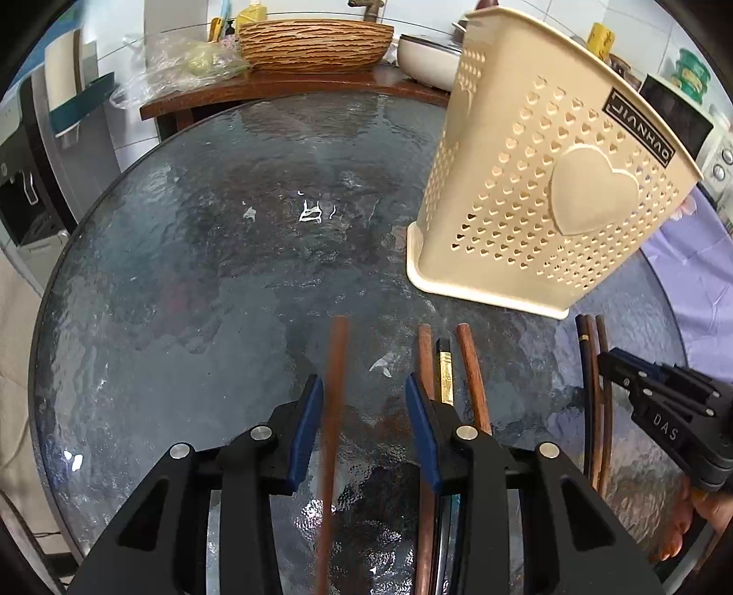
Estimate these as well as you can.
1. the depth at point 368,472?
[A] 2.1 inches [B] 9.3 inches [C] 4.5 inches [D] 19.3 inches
C
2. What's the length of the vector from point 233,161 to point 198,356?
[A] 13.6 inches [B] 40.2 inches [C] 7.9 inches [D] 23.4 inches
C
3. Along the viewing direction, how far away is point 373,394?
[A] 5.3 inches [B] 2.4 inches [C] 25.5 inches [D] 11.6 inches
A
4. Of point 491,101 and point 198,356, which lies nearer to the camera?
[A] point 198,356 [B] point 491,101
B
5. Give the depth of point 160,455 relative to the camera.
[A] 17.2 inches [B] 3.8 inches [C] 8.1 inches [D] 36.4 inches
B
